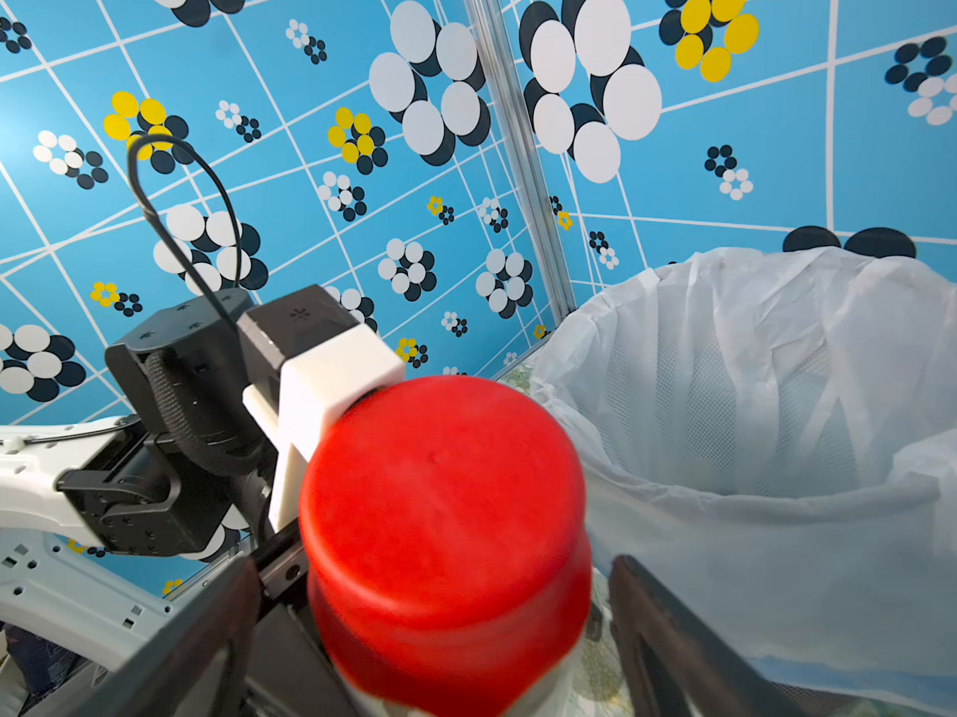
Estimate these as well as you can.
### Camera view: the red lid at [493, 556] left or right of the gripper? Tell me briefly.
To center on the red lid at [493, 556], the arm must translate right.

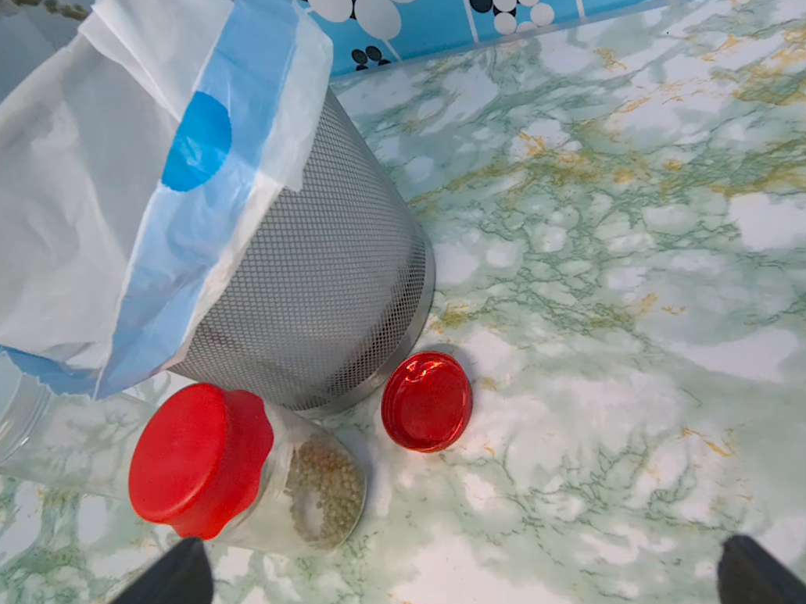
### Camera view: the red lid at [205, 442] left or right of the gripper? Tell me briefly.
To center on the red lid at [205, 442], the arm must translate left.

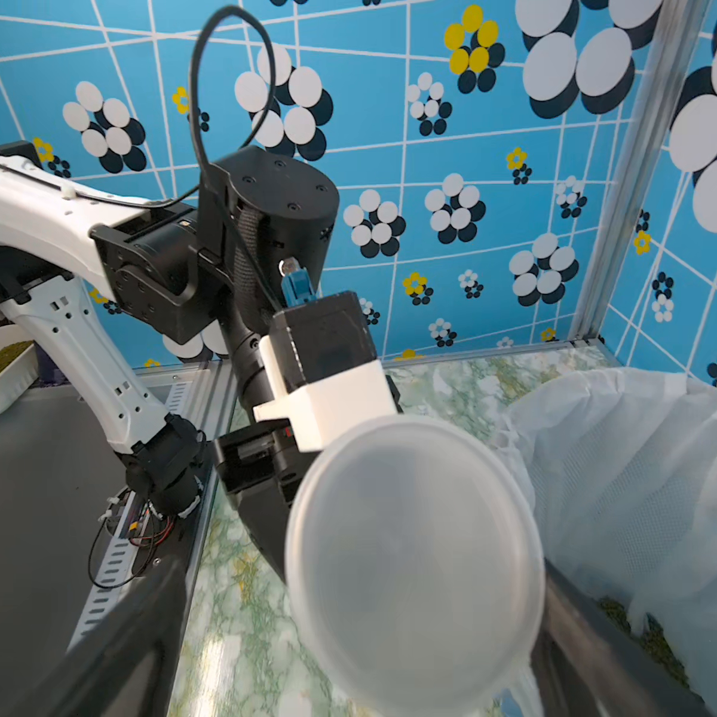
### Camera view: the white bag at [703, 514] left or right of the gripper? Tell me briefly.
To center on the white bag at [703, 514], the arm must translate right.

